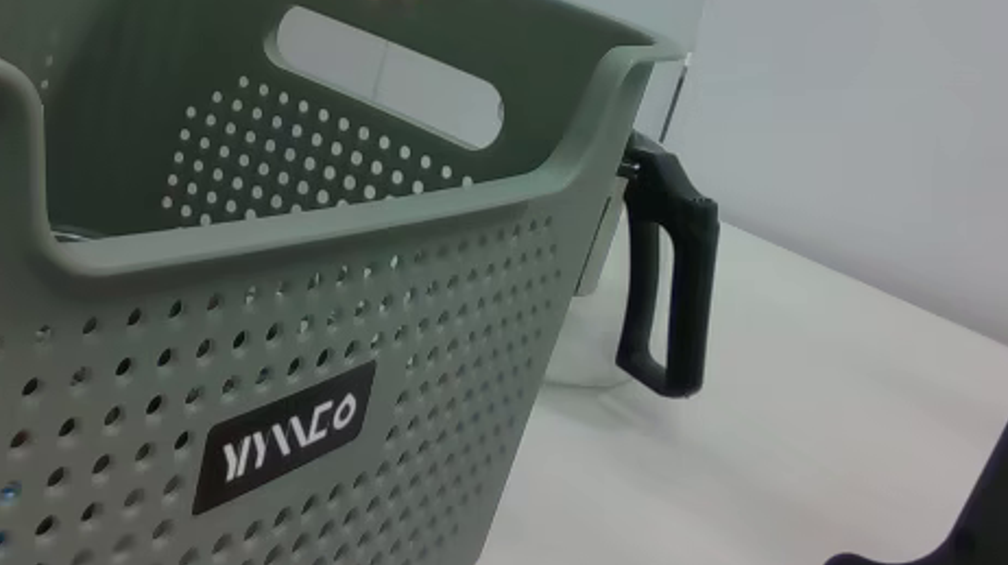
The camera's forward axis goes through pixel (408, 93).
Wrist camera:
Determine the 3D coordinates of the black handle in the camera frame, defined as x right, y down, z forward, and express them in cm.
11.5, 4.8, 59.8
